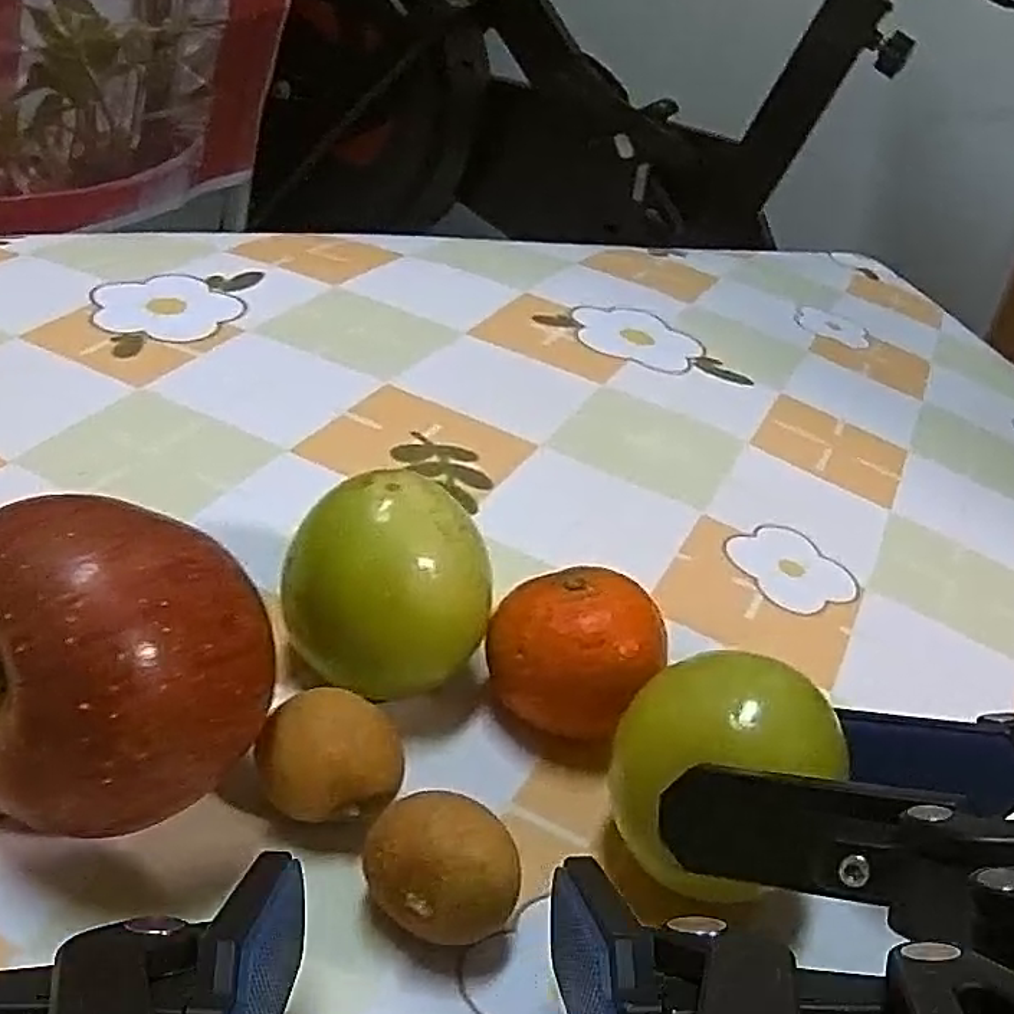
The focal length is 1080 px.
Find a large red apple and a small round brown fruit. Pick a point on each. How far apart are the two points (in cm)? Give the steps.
Large red apple: at (95, 656), depth ≈ 16.5 cm
Small round brown fruit: at (439, 857), depth ≈ 18.0 cm
Gap across the image ≈ 6.4 cm
Depth gap = 18.0 - 16.5 = 1.5 cm
Straight-line distance = sqrt(gap across the image^2 + depth gap^2) = sqrt(6.4^2 + 1.5^2) = 6.6 cm
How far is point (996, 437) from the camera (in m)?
0.407
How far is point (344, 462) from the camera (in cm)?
30.5
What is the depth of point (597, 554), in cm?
29.2
